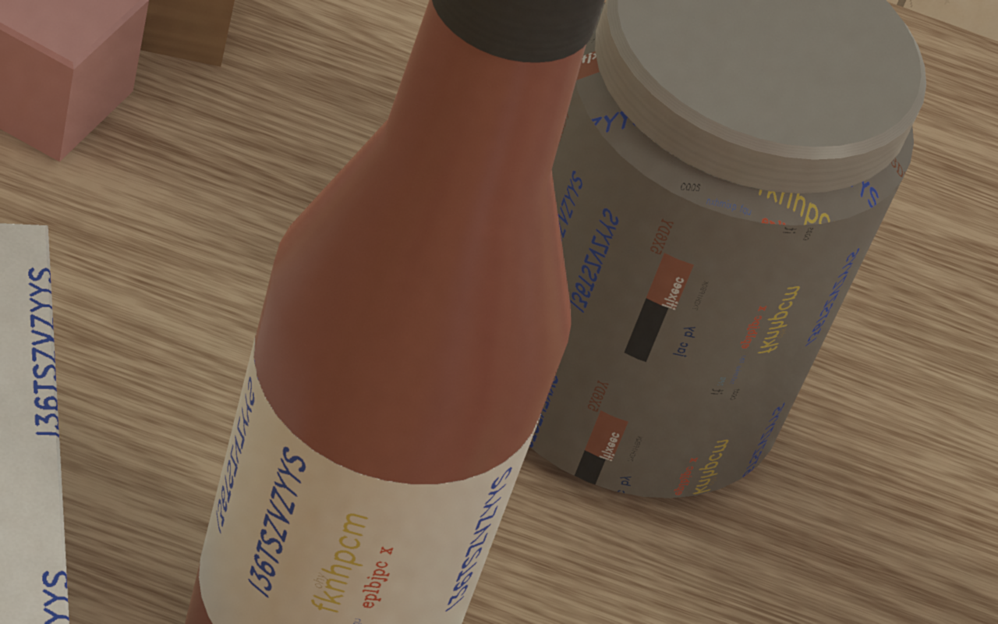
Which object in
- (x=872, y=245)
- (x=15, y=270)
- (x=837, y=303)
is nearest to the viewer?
(x=15, y=270)

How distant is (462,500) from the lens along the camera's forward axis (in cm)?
51.7

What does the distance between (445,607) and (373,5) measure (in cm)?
27.7

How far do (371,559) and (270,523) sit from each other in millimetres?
22

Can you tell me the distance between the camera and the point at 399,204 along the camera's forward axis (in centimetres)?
47.5

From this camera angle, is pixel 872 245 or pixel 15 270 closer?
pixel 15 270

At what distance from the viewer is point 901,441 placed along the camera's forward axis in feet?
2.32

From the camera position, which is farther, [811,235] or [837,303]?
[837,303]

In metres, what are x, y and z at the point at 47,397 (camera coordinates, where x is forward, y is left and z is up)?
(0.572, 0.099, -0.019)

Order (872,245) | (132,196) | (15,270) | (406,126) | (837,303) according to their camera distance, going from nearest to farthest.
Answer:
(406,126) < (15,270) < (837,303) < (132,196) < (872,245)

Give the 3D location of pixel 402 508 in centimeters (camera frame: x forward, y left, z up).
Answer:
(51.3, 1.9, -3.9)

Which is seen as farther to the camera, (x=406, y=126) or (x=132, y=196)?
(x=132, y=196)

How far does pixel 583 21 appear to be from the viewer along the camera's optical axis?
1.462 ft

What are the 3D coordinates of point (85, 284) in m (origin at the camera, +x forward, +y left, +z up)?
(0.678, 0.108, 0.007)

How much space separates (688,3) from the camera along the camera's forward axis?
607 millimetres

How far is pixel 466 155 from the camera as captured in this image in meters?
0.46

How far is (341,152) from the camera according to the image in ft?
2.40

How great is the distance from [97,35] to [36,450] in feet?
0.54

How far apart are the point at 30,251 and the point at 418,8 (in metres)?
0.22

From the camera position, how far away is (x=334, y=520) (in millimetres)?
518

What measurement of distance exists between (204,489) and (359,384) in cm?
16.1

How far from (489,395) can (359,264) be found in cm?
3.6

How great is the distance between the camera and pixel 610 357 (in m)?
0.63
